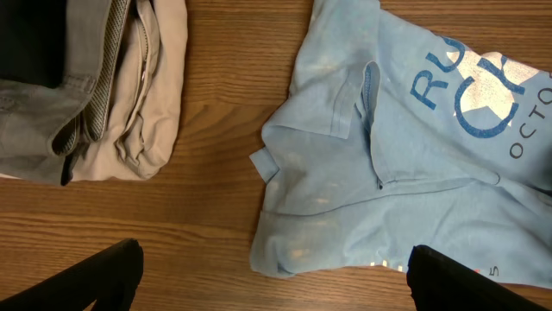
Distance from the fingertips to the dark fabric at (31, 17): twenty centimetres.
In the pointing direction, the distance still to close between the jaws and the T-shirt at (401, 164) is fifteen centimetres.
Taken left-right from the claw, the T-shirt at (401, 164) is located eleven centimetres to the right.
